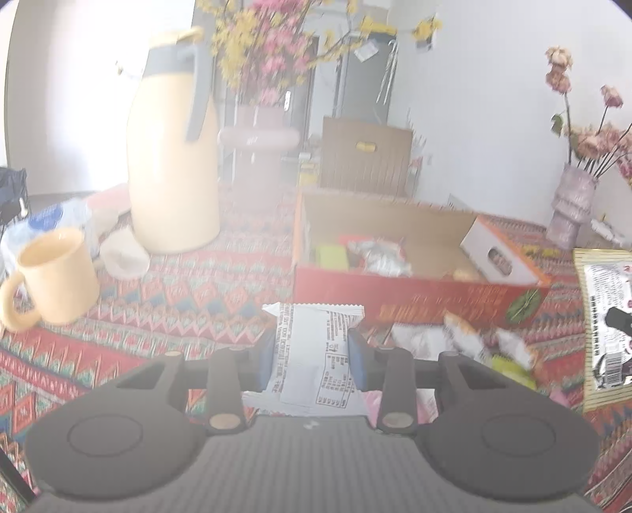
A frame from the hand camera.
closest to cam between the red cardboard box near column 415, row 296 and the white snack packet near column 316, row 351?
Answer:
The white snack packet, by the look of it.
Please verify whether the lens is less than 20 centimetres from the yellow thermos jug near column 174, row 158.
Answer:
No
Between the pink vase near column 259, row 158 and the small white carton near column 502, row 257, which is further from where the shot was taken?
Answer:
Probably the pink vase.
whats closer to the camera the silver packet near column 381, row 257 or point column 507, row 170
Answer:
The silver packet near column 381, row 257, it seems.
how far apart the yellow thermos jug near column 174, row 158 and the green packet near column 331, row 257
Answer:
They're about 24.2 centimetres apart.
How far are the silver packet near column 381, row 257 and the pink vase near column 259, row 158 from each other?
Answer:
Close to 28.1 centimetres.
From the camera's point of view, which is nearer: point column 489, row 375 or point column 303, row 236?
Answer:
Point column 489, row 375 is closest.
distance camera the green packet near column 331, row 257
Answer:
About 38.8 centimetres from the camera.
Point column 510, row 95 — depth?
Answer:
96.5 centimetres.
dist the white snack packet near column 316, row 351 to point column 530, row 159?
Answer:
Just about 126.6 centimetres.
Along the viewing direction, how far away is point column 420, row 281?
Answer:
About 26.8 centimetres from the camera.
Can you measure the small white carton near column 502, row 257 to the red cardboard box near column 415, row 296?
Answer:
Straight line: 22.8 centimetres.
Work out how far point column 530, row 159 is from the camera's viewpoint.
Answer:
The depth is 90.4 centimetres.
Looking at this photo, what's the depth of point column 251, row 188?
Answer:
Somewhere near 51.4 centimetres.
